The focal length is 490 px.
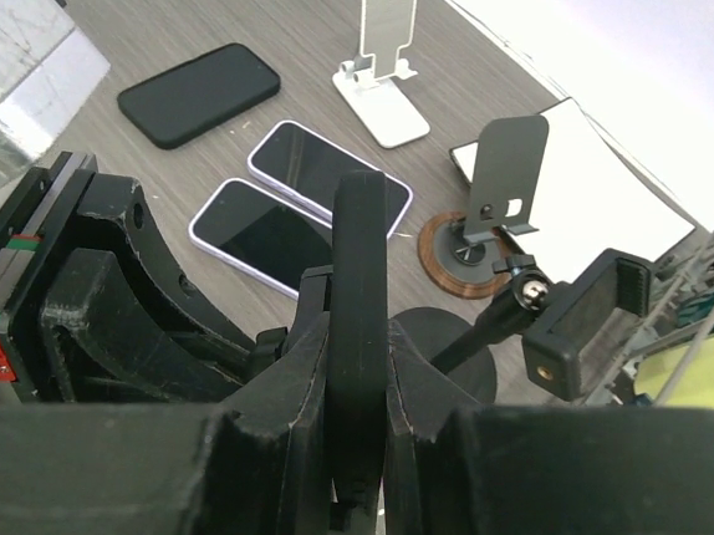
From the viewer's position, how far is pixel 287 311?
0.399 metres

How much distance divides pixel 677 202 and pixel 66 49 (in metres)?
0.664

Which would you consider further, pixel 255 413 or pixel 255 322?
pixel 255 322

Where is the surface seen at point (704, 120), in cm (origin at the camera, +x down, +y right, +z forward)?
(-17.1, 40.4, 55.4)

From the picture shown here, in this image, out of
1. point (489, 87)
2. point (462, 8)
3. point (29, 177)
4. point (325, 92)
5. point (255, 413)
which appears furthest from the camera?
point (462, 8)

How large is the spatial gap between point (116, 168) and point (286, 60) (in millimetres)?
222

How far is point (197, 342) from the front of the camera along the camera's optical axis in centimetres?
16.5

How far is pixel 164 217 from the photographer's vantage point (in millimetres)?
414

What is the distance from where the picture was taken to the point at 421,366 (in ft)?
0.333

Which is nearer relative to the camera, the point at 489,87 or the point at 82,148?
the point at 82,148

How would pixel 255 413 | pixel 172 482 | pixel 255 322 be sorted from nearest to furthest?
pixel 172 482, pixel 255 413, pixel 255 322

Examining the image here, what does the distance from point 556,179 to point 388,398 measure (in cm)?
50.4

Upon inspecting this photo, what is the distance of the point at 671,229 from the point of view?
525 millimetres

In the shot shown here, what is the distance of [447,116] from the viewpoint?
0.554 meters

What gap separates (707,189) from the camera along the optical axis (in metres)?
0.592

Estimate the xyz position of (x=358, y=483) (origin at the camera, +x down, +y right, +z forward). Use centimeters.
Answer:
(4.5, 0.0, 10.0)

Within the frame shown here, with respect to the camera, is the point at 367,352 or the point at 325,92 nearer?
the point at 367,352

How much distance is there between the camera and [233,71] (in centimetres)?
49.7

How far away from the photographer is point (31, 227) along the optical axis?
128 millimetres

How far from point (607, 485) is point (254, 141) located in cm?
47.7

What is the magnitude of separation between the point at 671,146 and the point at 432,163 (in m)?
0.325

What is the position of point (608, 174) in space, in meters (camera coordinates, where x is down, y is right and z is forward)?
(-0.105, 0.287, 0.547)

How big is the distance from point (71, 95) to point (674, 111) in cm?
66.7
